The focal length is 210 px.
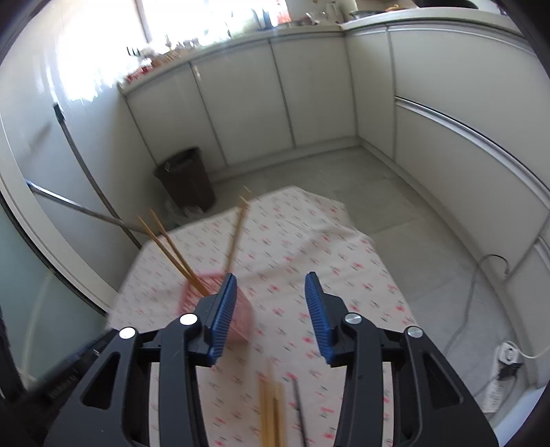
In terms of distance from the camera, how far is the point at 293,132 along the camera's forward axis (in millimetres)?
1102

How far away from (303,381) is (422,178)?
0.841 m

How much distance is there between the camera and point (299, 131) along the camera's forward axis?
3.622 feet

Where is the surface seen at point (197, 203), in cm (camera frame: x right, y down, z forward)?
(-36.2, -11.5, 99.2)

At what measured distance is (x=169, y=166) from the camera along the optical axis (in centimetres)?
98.9

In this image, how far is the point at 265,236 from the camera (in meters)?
0.446

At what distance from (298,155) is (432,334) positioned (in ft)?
3.688

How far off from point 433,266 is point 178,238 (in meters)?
0.787

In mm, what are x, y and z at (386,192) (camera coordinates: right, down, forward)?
(525, -158, 853)

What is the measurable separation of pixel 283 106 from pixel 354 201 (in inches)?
24.35

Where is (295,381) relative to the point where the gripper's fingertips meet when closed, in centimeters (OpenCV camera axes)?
(3.3, 17.8, 10.6)

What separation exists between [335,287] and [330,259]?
59mm

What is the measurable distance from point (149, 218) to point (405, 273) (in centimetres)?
110.3

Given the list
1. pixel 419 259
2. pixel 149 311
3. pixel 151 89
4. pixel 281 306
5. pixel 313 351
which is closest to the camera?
pixel 313 351

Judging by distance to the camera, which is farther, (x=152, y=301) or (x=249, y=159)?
(x=249, y=159)

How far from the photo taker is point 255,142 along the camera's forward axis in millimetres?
1117

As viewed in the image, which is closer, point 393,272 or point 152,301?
point 152,301

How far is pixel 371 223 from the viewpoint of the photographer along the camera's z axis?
0.751 meters

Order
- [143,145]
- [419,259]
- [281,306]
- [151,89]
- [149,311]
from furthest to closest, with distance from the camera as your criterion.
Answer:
[143,145]
[151,89]
[419,259]
[149,311]
[281,306]

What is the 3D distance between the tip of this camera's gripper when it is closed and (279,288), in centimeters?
23.6

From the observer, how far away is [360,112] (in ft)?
3.273

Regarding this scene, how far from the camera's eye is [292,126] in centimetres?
107.3

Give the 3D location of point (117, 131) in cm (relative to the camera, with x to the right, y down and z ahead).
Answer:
(-73.3, -45.8, 73.6)

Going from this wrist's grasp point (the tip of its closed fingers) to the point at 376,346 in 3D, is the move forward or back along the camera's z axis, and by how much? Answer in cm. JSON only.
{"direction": "back", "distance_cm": 7.0}

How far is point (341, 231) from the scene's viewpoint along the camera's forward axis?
415mm

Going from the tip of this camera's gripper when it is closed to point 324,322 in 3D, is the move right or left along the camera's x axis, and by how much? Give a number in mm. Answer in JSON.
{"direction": "right", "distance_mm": 21}
